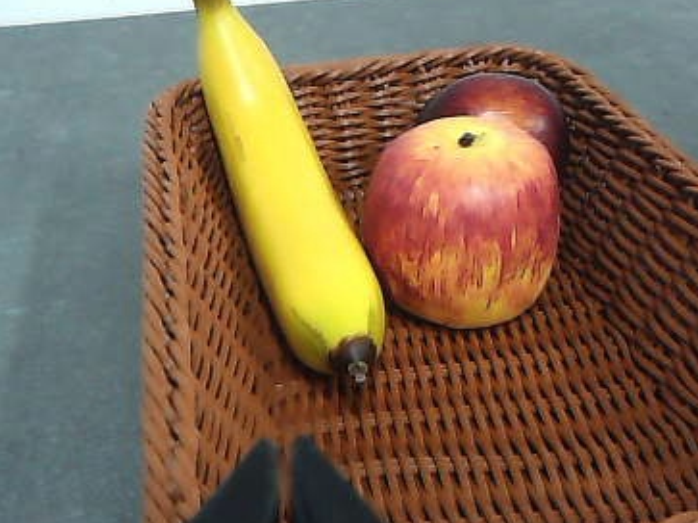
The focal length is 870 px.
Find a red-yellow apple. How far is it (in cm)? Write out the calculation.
Pixel: (460, 216)
Edge pixels: (460, 116), (460, 327)
Apparent size = 327 − 116 = 211 px
Actual size ≈ 7.6 cm
Depth = focal length × actual size ÷ apparent size = 870 × 7.6 ÷ 211 = 31.3 cm
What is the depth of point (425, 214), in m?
0.292
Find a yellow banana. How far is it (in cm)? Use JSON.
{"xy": [306, 252], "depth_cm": 29.4}
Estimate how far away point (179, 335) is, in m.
0.243
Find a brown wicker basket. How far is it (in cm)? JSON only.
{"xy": [658, 445], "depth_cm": 27.2}
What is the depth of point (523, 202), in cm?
28.9
